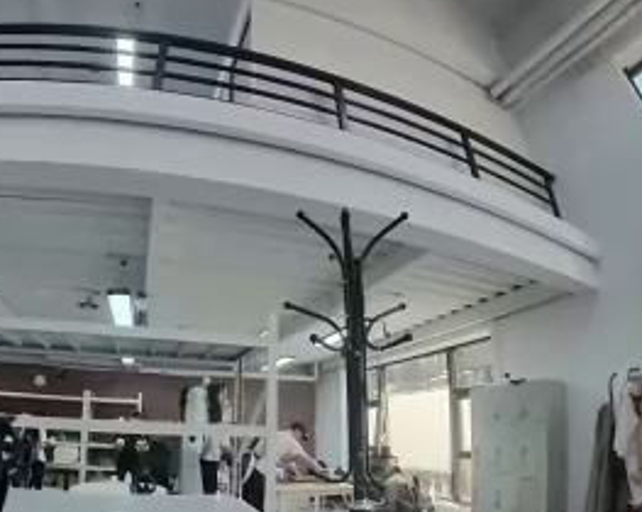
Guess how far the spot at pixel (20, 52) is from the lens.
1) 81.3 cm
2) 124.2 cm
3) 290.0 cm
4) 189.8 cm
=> 4
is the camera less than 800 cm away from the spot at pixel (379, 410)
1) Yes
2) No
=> 1
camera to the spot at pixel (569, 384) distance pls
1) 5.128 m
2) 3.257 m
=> 2
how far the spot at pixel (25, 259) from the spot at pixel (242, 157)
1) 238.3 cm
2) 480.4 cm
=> 1
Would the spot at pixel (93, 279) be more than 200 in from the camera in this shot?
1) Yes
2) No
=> 2
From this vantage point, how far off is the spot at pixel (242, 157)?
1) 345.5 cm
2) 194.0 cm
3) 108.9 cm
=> 2
